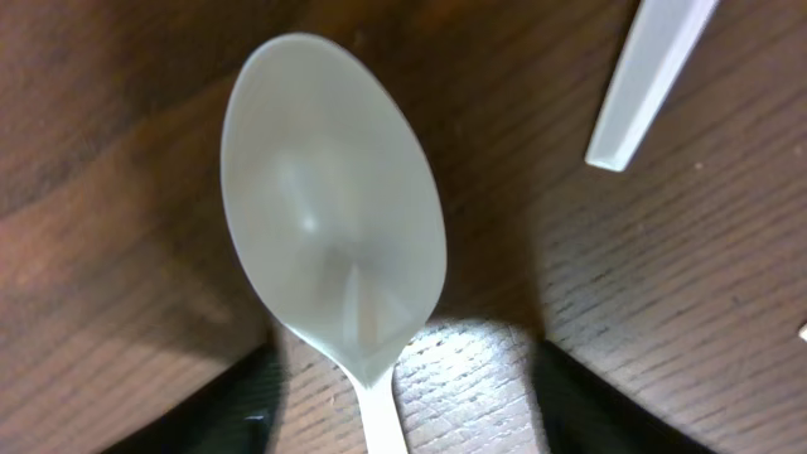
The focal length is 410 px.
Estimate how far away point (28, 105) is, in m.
0.075
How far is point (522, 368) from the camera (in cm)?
9.5
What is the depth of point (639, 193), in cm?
7.9
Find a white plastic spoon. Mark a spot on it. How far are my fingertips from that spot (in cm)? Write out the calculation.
Where the fingertips would meet: at (398, 375), depth ≈ 9.5 cm
White plastic spoon: at (334, 215), depth ≈ 8.0 cm
Forward = object depth - fingertip depth = 8.0 - 9.5 = -1.5 cm
Right of the fingertips ≈ -1.3 cm
Down from the fingertips ≈ -3.7 cm
Distance = sqrt(forward^2 + right^2 + down^2) = sqrt((-1.5)^2 + (-1.3)^2 + (-3.7)^2) = 4.2 cm
